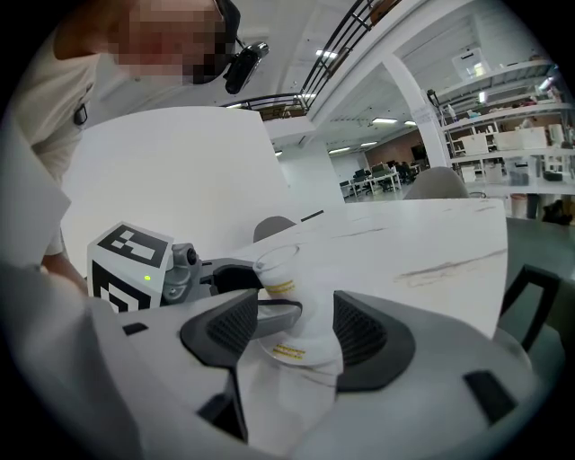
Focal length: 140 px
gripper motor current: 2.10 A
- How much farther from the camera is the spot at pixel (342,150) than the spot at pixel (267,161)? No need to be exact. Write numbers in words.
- Three hundred forty-nine centimetres.
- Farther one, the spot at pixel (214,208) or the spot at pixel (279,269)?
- The spot at pixel (214,208).
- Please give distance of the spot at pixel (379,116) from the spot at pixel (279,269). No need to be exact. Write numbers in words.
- Five hundred sixty-five centimetres.
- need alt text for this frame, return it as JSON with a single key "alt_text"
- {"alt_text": "Fisheye view of a gripper's black ridged fingers around a clear container at a white table, with a person and a second marker-tagged device on the left."}
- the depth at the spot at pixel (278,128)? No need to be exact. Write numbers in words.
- Two hundred eighty-five centimetres.
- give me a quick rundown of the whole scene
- Two black ridged gripper fingers are around a clear container with yellow markings, and a second device with black-and-white square markers reaches in from the left. A person with a blurred face and a head-mounted device leans in at the upper left. Behind the white marble-look table is a large open workspace with shelving, desks and an upper level with a railing.
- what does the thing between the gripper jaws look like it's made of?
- It looks like clear glass or transparent plastic.
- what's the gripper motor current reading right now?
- The gripper motor current reads 2.10 A.
